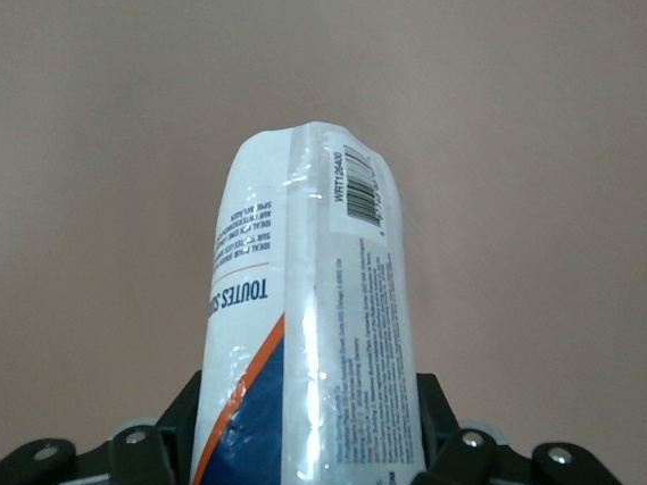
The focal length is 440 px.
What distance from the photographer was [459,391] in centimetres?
23.6

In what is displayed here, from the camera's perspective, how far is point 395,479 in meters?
0.10

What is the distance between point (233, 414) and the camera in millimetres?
109

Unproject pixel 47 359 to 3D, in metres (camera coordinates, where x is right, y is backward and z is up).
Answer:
(-0.169, -0.276, -0.072)

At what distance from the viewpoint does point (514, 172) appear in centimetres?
26.1

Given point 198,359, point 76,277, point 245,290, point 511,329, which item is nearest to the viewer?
point 245,290

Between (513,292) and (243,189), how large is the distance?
0.562 feet

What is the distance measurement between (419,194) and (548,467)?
0.616 feet

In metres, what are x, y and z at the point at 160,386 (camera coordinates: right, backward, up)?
(-0.095, -0.261, -0.084)

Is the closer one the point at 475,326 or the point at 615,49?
the point at 475,326

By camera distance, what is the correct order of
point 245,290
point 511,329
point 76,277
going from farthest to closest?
point 76,277 > point 511,329 > point 245,290

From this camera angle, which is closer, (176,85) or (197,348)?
(197,348)

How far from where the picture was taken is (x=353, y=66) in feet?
0.97

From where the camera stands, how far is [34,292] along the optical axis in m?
0.29

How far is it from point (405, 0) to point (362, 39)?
4.3 centimetres

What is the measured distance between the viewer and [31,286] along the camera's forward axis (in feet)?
0.95

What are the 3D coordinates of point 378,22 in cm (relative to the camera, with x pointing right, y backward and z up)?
(3.8, -30.3, 15.3)

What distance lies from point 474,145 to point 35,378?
30.4 centimetres

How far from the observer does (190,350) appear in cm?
26.4

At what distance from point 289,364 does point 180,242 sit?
7.59 inches

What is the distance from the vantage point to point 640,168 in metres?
0.25

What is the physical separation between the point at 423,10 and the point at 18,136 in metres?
0.30

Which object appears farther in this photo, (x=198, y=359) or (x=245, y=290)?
(x=198, y=359)
